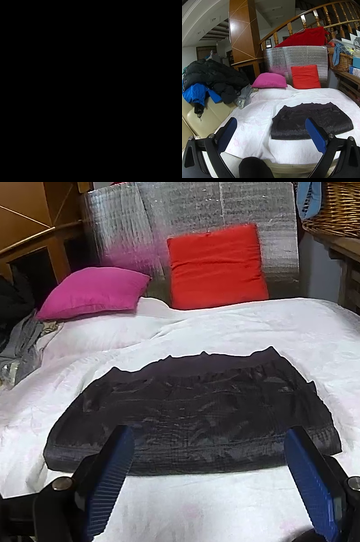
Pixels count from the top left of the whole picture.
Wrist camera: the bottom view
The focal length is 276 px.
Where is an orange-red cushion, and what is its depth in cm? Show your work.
Position in the image: (217, 265)
Edge pixels: (170, 274), (261, 261)
Size in pixels = sqrt((261 - 170)^2 + (274 - 261)^2) = 92 px
Physical size ≈ 39.2 cm
Distance = focal length * physical size / size in pixels = 276 * 39.2 / 92 = 117.6 cm
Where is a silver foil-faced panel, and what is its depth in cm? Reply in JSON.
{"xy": [193, 196], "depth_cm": 107.8}
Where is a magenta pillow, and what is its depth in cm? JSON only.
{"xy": [92, 292], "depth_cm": 87.3}
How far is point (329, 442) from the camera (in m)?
0.384
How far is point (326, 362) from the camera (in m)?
0.618
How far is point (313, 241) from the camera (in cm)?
116.5
